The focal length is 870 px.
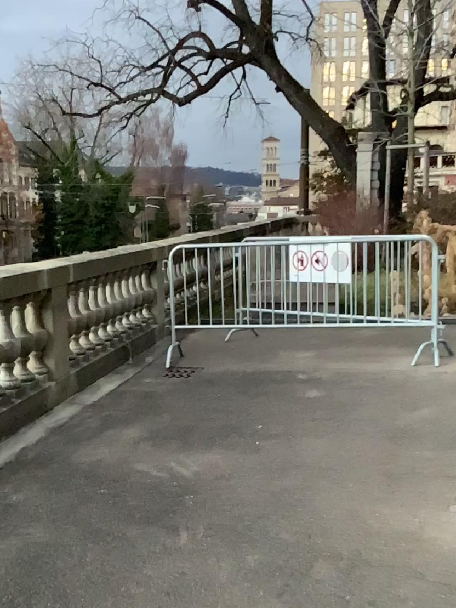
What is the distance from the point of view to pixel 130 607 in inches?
124

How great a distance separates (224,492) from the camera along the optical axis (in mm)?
4440

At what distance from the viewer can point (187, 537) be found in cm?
384

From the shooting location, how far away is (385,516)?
4007 millimetres

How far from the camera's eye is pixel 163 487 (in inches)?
179
